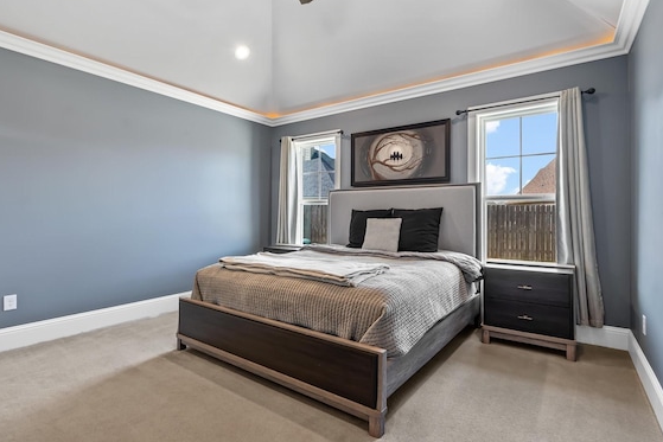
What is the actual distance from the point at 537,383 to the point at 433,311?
2.76ft

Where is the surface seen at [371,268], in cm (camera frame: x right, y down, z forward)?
(27, 32, 238)

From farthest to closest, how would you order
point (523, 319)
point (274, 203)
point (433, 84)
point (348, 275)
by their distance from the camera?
point (274, 203), point (433, 84), point (523, 319), point (348, 275)

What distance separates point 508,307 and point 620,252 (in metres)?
1.04

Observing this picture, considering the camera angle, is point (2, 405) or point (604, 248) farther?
point (604, 248)

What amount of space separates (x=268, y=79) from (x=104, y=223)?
262 centimetres

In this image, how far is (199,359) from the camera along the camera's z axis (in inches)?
104

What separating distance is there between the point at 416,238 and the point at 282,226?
7.23 feet

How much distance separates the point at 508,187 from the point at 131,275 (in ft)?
13.1

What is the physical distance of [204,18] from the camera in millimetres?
3507

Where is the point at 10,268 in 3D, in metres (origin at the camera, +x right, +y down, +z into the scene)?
(-2.64, 0.39, 2.91)

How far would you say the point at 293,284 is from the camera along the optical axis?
2221 millimetres

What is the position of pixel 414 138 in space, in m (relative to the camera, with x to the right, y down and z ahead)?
(0.94, -0.95, 4.07)

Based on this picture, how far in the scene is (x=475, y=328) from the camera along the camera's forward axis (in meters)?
3.43

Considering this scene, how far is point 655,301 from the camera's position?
215cm

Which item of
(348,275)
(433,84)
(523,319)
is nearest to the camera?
(348,275)

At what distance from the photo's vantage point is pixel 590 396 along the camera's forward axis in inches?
84.9

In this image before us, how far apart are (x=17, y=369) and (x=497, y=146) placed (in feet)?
14.6

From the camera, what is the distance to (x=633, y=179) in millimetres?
2755

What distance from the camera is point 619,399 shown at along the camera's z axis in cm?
211

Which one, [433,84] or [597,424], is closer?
[597,424]

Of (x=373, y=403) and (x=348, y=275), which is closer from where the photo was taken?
(x=373, y=403)

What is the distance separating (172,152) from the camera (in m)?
4.10
